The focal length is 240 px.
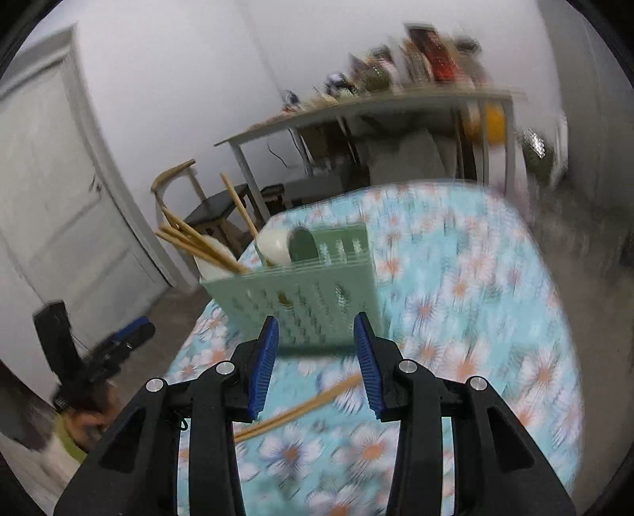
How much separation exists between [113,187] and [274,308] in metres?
1.50

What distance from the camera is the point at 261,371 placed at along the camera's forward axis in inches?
3.30

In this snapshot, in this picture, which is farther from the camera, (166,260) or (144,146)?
(166,260)

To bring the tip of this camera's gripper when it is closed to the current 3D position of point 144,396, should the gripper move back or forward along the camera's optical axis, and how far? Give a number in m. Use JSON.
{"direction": "back", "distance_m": 0.071}

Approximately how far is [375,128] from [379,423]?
5.798 ft

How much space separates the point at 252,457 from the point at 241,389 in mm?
222

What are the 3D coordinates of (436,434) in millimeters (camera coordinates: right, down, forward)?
(33, 46, 47)

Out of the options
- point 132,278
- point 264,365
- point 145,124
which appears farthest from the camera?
point 132,278

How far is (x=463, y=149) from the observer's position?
1214 mm

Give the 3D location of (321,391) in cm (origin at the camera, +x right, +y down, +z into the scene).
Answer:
(0.8, 14.8, 25.3)

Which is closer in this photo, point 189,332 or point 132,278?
point 189,332

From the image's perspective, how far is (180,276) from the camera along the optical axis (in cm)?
141.1

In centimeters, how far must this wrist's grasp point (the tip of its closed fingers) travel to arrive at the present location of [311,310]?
11.6

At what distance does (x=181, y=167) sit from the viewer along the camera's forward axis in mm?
1253

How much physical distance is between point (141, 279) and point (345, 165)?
4.819 ft

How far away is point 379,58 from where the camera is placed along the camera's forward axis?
47.55 inches

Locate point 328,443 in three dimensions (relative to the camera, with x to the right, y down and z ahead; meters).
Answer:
(0.015, 0.187, 0.201)

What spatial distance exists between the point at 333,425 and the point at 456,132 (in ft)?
5.21

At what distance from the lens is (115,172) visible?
948mm

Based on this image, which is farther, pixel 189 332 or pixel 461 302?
pixel 189 332

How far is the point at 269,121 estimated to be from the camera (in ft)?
3.07

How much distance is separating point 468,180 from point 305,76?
1.62 meters

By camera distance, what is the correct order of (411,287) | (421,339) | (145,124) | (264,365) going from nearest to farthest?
(264,365) < (421,339) < (411,287) < (145,124)

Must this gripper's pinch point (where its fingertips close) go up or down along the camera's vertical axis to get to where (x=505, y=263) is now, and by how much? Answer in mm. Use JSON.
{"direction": "up", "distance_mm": 34}

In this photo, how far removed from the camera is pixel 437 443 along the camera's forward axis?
0.145ft

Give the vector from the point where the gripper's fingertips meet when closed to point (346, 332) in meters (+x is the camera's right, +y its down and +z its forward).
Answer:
(0.034, 0.041, 0.132)

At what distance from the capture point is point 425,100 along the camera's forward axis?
0.54 meters
